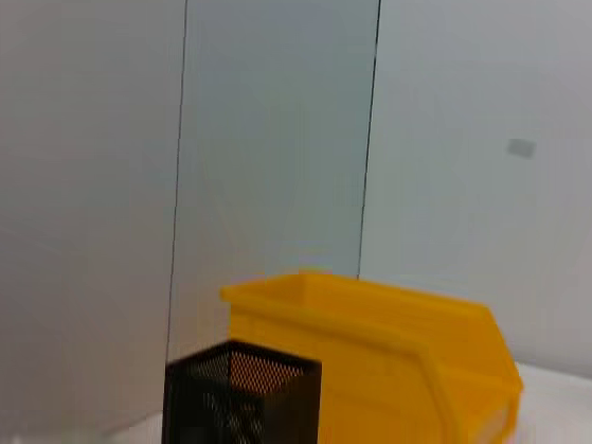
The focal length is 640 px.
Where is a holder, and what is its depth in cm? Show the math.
Location: (240, 396)
Opposite edges: (164, 392), (320, 392)
Size in the image = 320 − 164 = 156 px
Actual size ≈ 9.5 cm
Depth = focal length × actual size / size in the image = 640 × 9.5 / 156 = 39.0 cm
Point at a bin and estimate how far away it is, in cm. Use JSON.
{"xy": [381, 360], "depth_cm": 45.9}
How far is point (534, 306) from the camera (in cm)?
79.4
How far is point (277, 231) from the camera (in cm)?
70.8
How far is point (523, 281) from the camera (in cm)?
80.1
